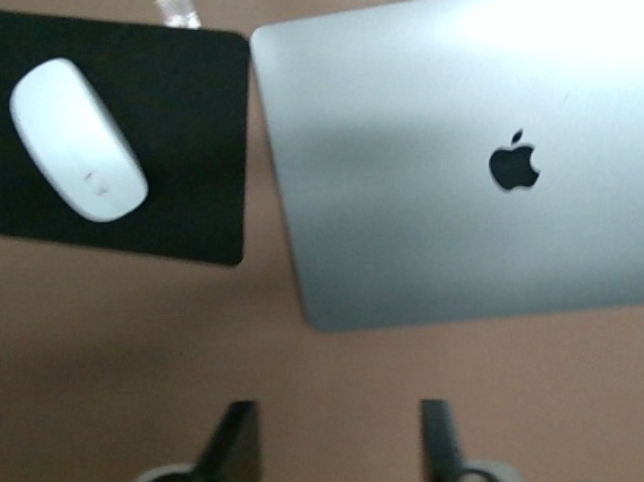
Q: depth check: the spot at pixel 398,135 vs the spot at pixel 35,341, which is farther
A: The spot at pixel 35,341.
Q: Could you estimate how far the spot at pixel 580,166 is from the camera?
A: 36.5 centimeters.
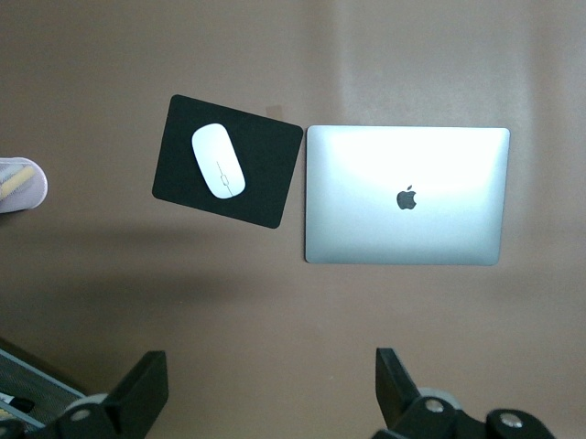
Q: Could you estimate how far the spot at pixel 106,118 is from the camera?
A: 53.5 centimeters.
